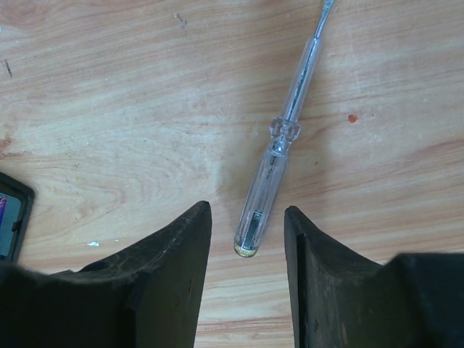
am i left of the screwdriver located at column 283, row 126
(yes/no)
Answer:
Yes.
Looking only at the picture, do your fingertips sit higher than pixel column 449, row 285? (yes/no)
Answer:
Yes.
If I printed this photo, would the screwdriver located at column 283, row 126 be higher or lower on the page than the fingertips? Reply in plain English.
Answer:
The screwdriver located at column 283, row 126 is higher in the photo.
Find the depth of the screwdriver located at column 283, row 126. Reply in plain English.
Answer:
Roughly 14 centimetres from the viewpoint.
